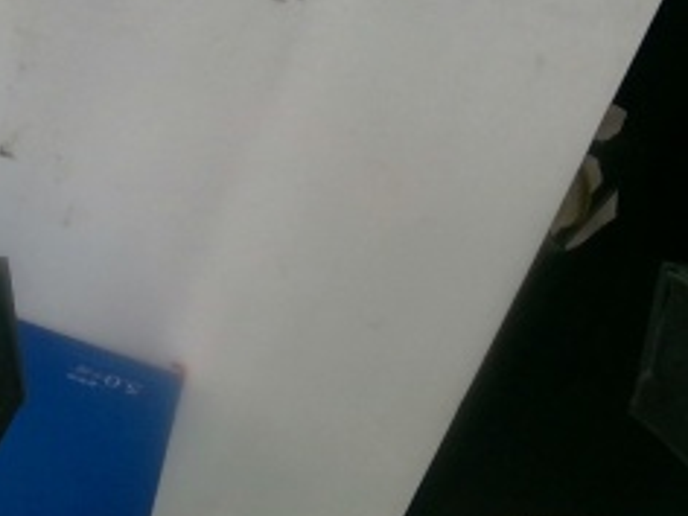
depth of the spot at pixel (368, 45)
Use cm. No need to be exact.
28
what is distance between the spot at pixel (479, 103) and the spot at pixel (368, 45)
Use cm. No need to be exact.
6
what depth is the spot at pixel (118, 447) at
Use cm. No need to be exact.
25
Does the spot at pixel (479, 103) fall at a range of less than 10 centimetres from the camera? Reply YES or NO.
NO.
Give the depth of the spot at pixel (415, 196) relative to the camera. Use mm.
309
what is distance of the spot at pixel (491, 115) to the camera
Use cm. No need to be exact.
30
